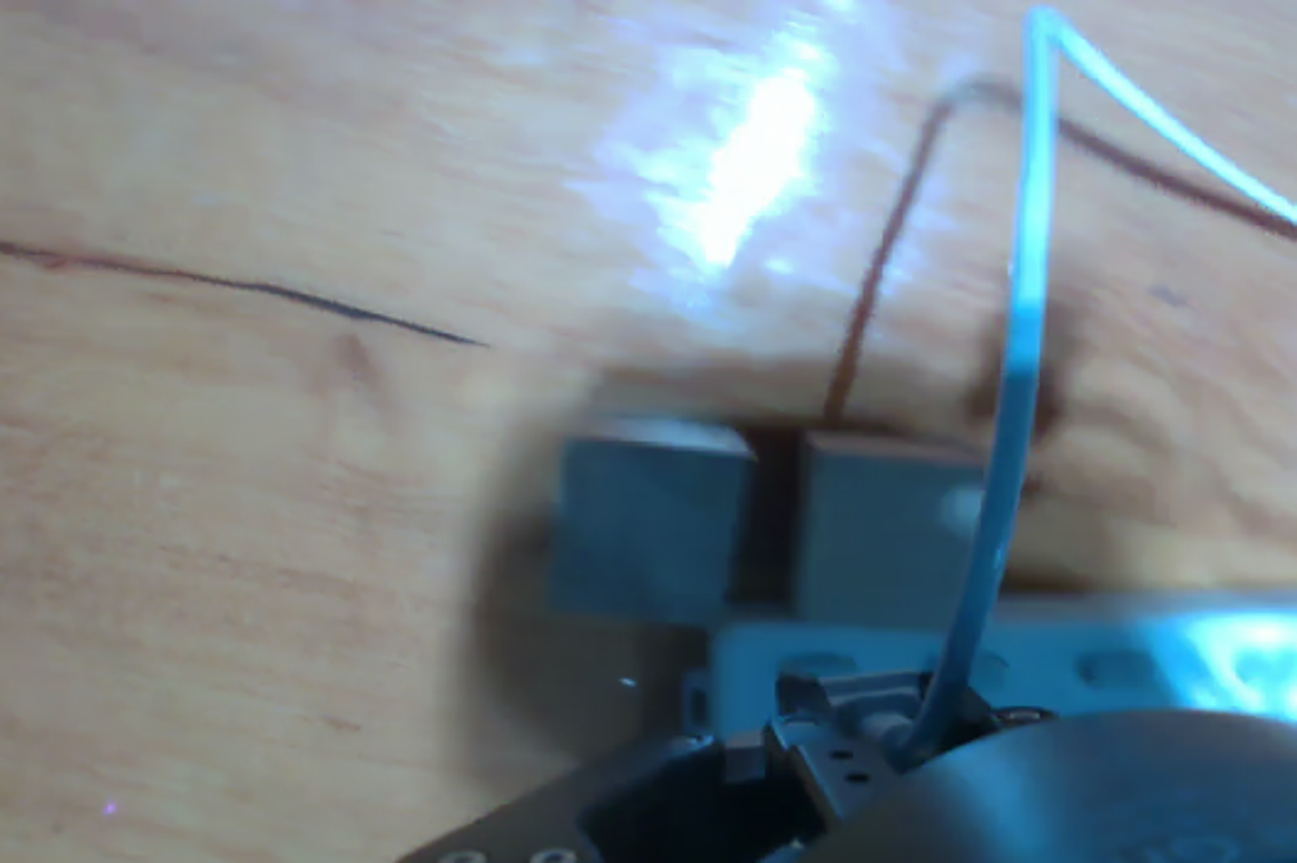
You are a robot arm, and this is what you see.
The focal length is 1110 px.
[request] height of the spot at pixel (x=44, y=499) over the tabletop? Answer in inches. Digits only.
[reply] 0.0
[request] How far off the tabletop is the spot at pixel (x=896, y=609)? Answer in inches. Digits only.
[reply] 1.9
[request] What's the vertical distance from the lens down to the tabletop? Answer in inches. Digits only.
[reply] 13.0
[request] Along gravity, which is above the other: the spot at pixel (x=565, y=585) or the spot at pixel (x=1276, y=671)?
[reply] spot at pixel (x=565, y=585)
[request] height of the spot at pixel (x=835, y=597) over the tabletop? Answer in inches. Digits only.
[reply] 1.8
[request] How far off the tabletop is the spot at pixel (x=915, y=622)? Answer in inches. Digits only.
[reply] 1.9
